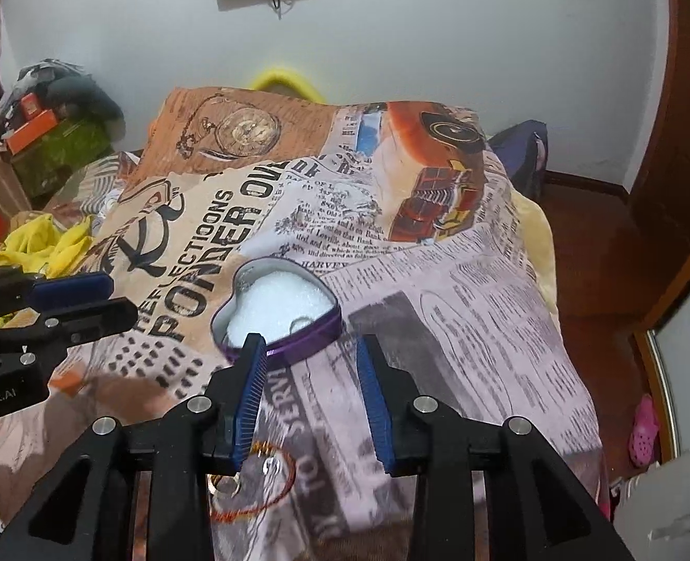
**Question:** Next, the distance between point x=521, y=289 and point x=418, y=291. Report lengths in centimeters. No need to be exact. Just the number.
**Answer:** 12

**Question:** Say the depth of point x=229, y=515. Report lengths in centimeters. No need to be exact. Just the number.
**Answer:** 15

**Question:** Find the distance between point x=372, y=34 and the camera. Report lengths in centimeters. No need to be exact. Just the number.
**Answer:** 102

